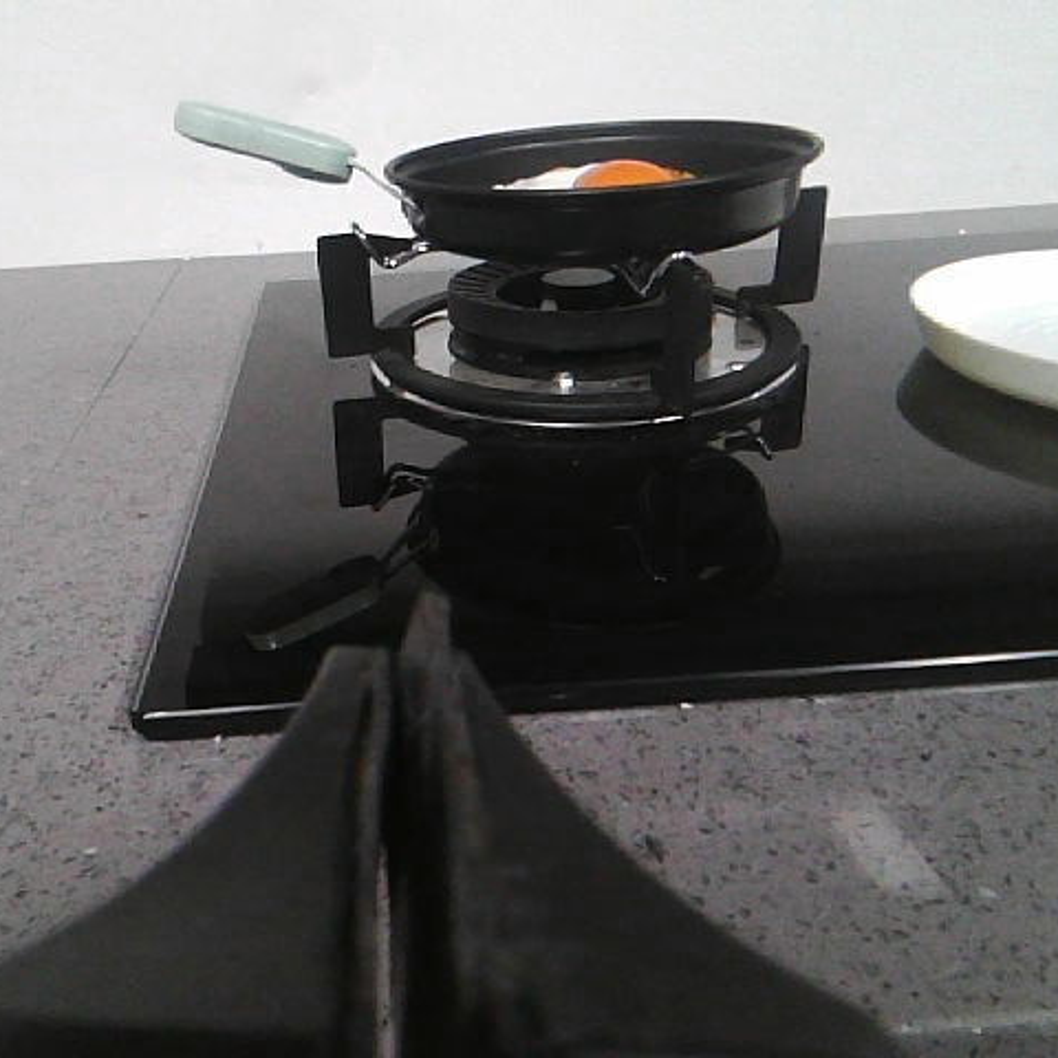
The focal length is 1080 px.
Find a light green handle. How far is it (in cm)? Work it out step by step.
Pixel: (307, 153)
Endpoints: (177, 115), (349, 165)
Apparent size = √((349 − 177)² + (165 − 115)²) = 179 px
True size ≈ 6.2 cm
Distance from the camera = focal length × true size ÷ apparent size = 1080 × 6.2 ÷ 179 = 37.4 cm
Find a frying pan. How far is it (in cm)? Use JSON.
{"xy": [448, 214], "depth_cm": 38.0}
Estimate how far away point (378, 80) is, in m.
0.672
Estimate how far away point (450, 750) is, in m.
0.094
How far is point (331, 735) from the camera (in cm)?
9.7
